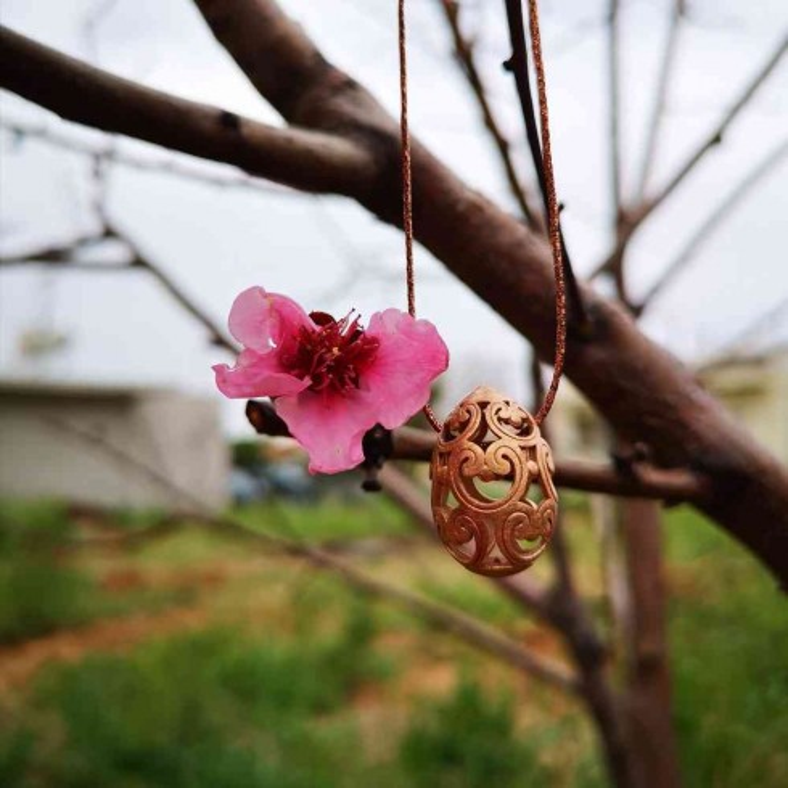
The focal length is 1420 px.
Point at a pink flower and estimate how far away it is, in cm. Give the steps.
Location: (332, 372)
Edge pixels: (217, 364), (428, 389)
Size in pixels = sqrt((428 - 217)^2 + (389 - 364)^2) = 212 px
Real size ≈ 2.8 cm
Depth = focal length * real size / size in pixels = 1420 * 2.8 / 212 = 18.8 cm
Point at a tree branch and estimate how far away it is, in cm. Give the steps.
Location: (341, 568)
Edge pixels: (47, 418), (573, 684)
Size in pixels = sqrt((573 - 47)^2 + (684 - 418)^2) = 589 px
Real size ≈ 16.8 cm
Depth = focal length * real size / size in pixels = 1420 * 16.8 / 589 = 40.5 cm
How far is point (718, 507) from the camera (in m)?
0.24
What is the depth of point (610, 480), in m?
0.21
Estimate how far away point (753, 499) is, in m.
0.24
